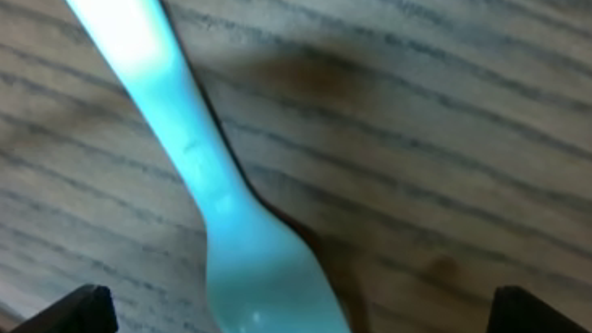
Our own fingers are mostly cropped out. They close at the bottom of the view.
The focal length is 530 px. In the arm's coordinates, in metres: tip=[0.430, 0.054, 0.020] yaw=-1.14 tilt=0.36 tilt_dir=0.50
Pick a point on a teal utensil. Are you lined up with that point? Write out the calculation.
Teal utensil: pixel (277, 314)
Going straight down, the gripper lands at: (294, 282)
Offset right in the image ~ -0.003 m
Offset up in the image ~ -0.006 m
Image right, in the arm's axes = (cos(yaw), sin(yaw)) = (cos(-1.14), sin(-1.14)) = (0.418, -0.909)
Image up, in the arm's axes = (-sin(yaw), cos(yaw)) = (0.909, 0.418)
Move = offset right * image right + offset up * image up = -0.003 * (0.418, -0.909) + (-0.006) * (0.909, 0.418) = (-0.007, 0.000) m
Goal = tip + move = (0.430, 0.054) + (-0.007, 0.000) = (0.423, 0.054) m
Distance to move = sqrt((-0.007)**2 + 0.000**2) = 0.007 m
Lined up (within 0.02 m)? 0.007 < 0.02, so yes
